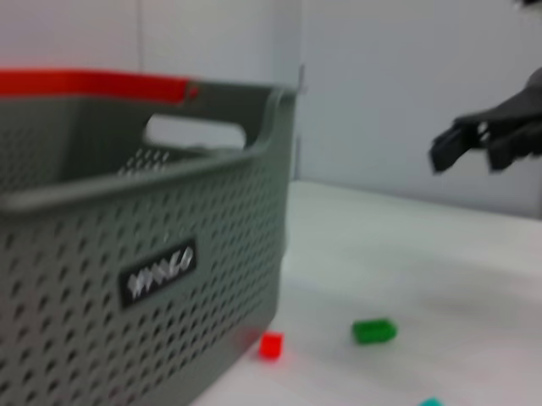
Q: Estimate the true distance between point (282,311) and point (528,328). Reply in plain English.
A: 8.1 in or so.
Q: closer to camera: point (143,14) or point (528,328)? Reply in plain English.
A: Point (528,328), it seems.
Q: the depth at point (282,311)? Reply in plain English.
A: Roughly 17.6 in from the viewpoint.
Q: So how far is point (306,50) from point (143,14)? Reply in plain English.
A: Around 15.3 in.
Q: How big is the depth gap between point (306,50) and point (229,392)? Reply in plain English.
A: The gap is 21.9 in.
Q: I'm trying to figure out if point (311,388) or point (367,104) is closer to the camera. Which? Reply in plain English.
A: Point (311,388) is closer to the camera.
Q: Checking: how far is point (311,388) from point (367,104)? Reply in plain English.
A: Roughly 24.3 in in a straight line.
